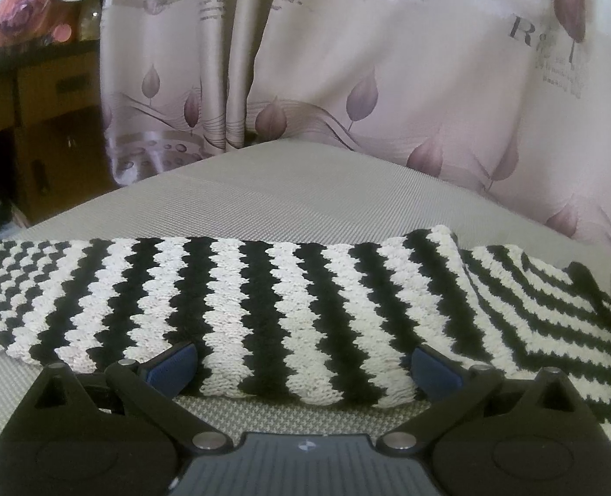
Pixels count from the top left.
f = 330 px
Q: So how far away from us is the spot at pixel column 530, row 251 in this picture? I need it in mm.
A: It's roughly 340 millimetres from the lens.
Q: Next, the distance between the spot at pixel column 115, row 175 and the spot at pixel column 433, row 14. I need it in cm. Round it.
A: Just about 81 centimetres.
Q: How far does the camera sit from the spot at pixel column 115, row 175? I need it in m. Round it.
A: The spot at pixel column 115, row 175 sits about 0.75 metres away.
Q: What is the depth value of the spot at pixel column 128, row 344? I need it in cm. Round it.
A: I'd say 14 centimetres.
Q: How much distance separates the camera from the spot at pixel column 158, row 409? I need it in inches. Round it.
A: Its depth is about 3 inches.
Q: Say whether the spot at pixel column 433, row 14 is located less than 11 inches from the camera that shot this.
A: no
